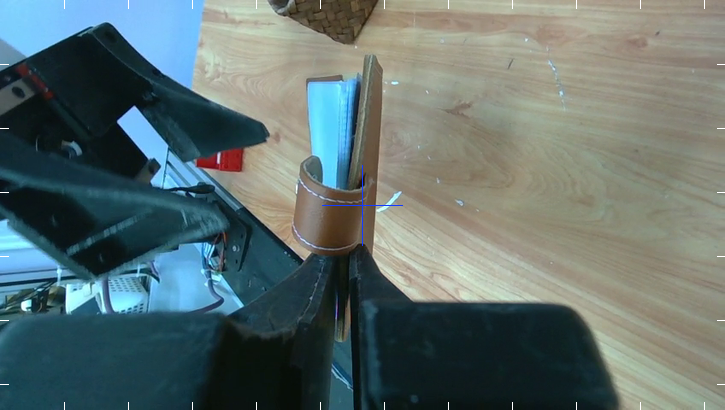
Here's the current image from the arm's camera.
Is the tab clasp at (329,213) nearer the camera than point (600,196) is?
Yep.
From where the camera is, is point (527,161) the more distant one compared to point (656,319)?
Yep.
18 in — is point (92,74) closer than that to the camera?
Yep.
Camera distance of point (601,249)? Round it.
About 8 in.
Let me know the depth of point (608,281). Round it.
About 8 in.
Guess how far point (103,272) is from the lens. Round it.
About 8 in.
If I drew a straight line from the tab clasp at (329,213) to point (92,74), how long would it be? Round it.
About 8 in.
